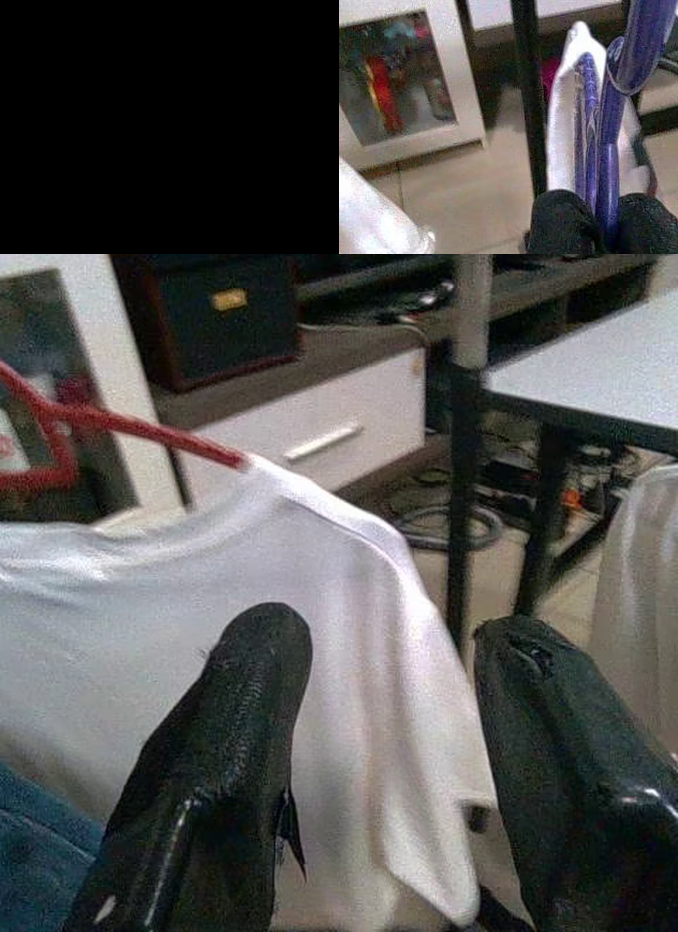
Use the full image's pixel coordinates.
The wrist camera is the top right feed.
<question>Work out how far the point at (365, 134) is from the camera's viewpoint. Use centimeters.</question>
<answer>111.2 cm from the camera.</answer>
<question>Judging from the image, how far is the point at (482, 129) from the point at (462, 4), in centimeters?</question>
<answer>Roughly 33.7 cm in a straight line.</answer>
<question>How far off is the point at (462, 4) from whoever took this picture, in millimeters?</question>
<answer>Looks like 942 mm.</answer>
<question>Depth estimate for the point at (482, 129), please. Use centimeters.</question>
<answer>115.8 cm or so.</answer>
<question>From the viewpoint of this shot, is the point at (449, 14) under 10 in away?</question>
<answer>no</answer>
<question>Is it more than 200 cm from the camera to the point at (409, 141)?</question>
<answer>no</answer>
